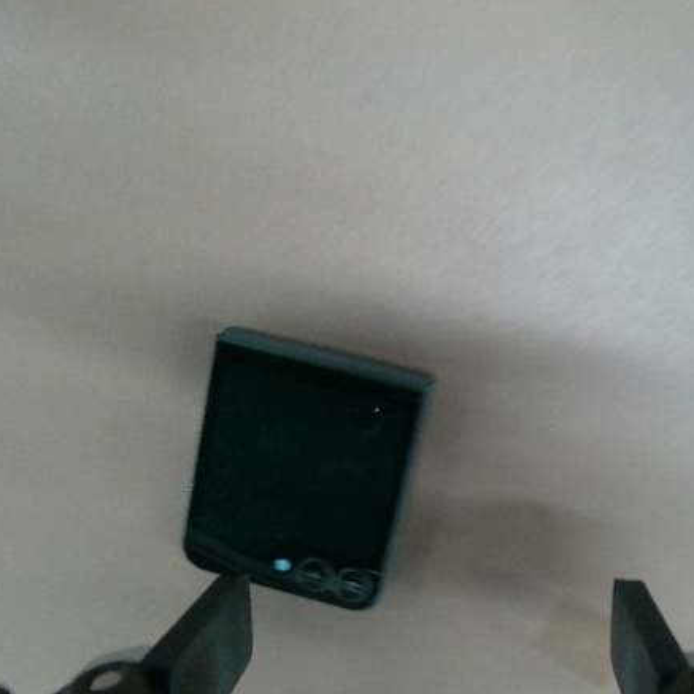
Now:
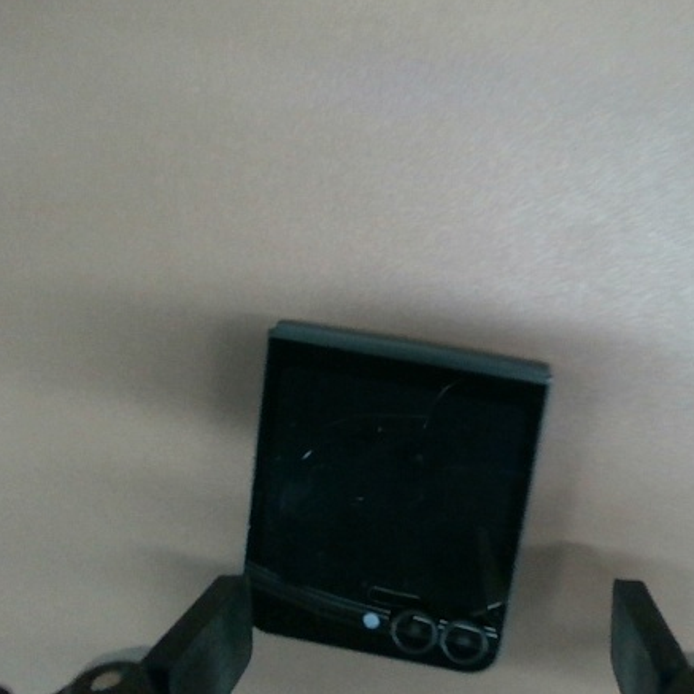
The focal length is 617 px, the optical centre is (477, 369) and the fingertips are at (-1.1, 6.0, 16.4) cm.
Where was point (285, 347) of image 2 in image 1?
[229, 348]
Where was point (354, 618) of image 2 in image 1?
[267, 562]
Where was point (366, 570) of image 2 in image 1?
[278, 526]
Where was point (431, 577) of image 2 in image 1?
[329, 534]
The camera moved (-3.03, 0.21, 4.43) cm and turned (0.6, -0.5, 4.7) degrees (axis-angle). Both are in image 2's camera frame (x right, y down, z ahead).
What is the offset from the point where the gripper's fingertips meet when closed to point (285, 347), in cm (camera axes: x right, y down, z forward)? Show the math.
In image 1: (229, 348)
Lens distortion: small
Without the rotation = (229, 348) rotated by (-0.6, 0.5, -4.7) degrees = (235, 375)
Shift in x = 235 - 285 = -50 px
Pixels from centre = 235 - 477 = -242 px
Depth = (focal length * move right - pixels from centre * move ahead) / shift = (617 * (-3.03) - (-242) * 4.43) / (-50) = (-1869.51 - (-1072.06)) / (-50) = -797.45 / (-50) = 15.9 cm
Right of the camera = (x - centre x) * depth / focal length = (285 - 477) * 15.9 / 617 = -4.9 cm
Down from the camera = (y - centre y) * depth / focal length = (347 - 369) * 15.9 / 617 = -0.6 cm
From the fingertips = (right, down, depth) - fingertips = (-4.9, -0.6, 15.9) - (-1.1, 6.0, 16.4) = (-3.8, -6.6, -0.5) cm
Would closing now pinch that exact spot? no
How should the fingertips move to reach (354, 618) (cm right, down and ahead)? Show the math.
In image 1: (267, 562)
Lens distortion: small
Without the rotation = (267, 562) rotated by (-0.6, 0.5, -4.7) degrees = (289, 585)
Shift in x = 289 - 354 = -65 px
Pixels from centre = 289 - 477 = -188 px
Depth = (focal length * move right - pixels from centre * move ahead) / shift = (617 * (-3.03) - (-188) * 4.43) / (-65) = (-1869.51 - (-832.84)) / (-65) = -1036.67 / (-65) = 15.9 cm
Right of the camera = (x - centre x) * depth / focal length = (354 - 477) * 15.9 / 617 = -3.2 cm
Down from the camera = (y - centre y) * depth / focal length = (618 - 369) * 15.9 / 617 = 6.4 cm
From the fingertips = (right, down, depth) - fingertips = (-3.2, 6.4, 15.9) - (-1.1, 6.0, 16.4) = (-2.1, 0.4, -0.5) cm
Would closing now pinch that exact spot? maybe
